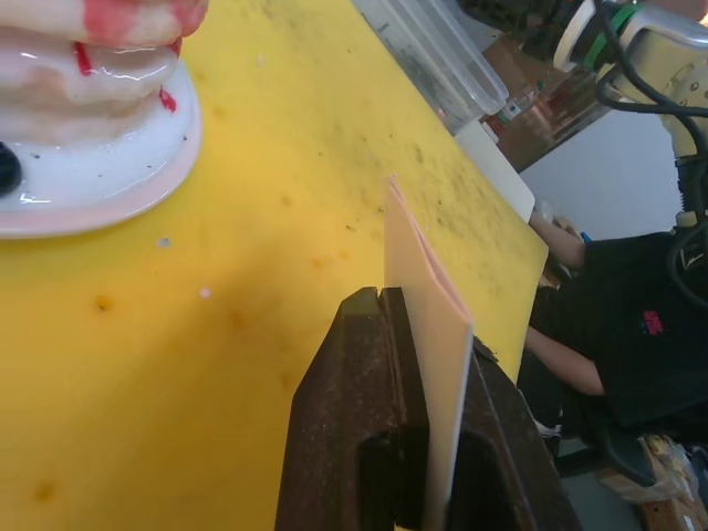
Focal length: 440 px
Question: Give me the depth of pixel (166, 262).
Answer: 119 millimeters.

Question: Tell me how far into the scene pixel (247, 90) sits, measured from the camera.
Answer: 191 millimeters.

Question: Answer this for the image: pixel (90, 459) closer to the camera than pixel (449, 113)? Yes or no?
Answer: Yes.

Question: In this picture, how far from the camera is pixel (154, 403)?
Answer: 97 millimeters.

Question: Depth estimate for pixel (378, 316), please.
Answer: 74 millimeters.

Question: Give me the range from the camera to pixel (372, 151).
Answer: 251 millimeters.

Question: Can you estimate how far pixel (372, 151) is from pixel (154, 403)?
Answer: 189 millimeters.

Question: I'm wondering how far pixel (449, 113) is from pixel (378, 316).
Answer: 391 millimeters.

